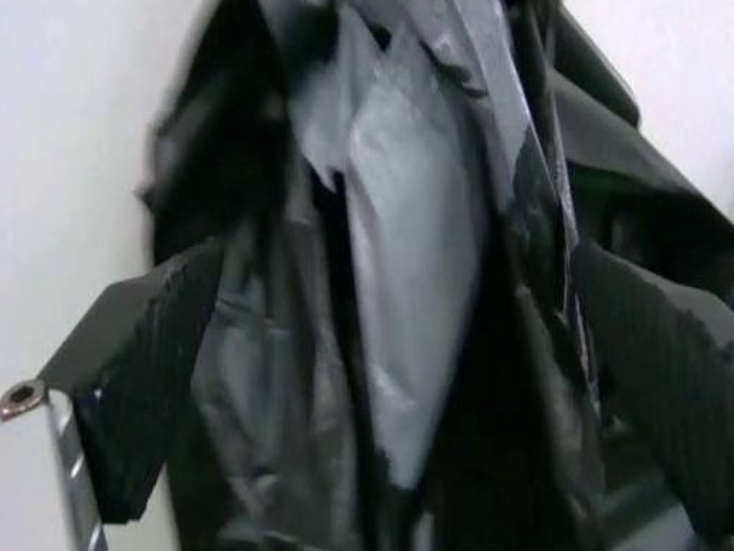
What's the depth of the surface at (702, 374) in this frame? Roughly is fine. Tell me briefly. -> Along the camera's viewing axis, the surface at (702, 374) is 3 inches out.
What's the depth of the surface at (703, 445) in this frame? Roughly is fine. Tell me briefly. -> Along the camera's viewing axis, the surface at (703, 445) is 3 inches out.
What's the depth of the surface at (145, 97) in this frame? Roughly is fine. Tell me briefly. -> Along the camera's viewing axis, the surface at (145, 97) is 9 inches out.
What's the depth of the surface at (653, 406) in this frame? Roughly is fine. Tell me briefly. -> Along the camera's viewing axis, the surface at (653, 406) is 4 inches out.
What's the depth of the surface at (46, 128) in this frame? Roughly is fine. Tell me briefly. -> Along the camera's viewing axis, the surface at (46, 128) is 8 inches out.
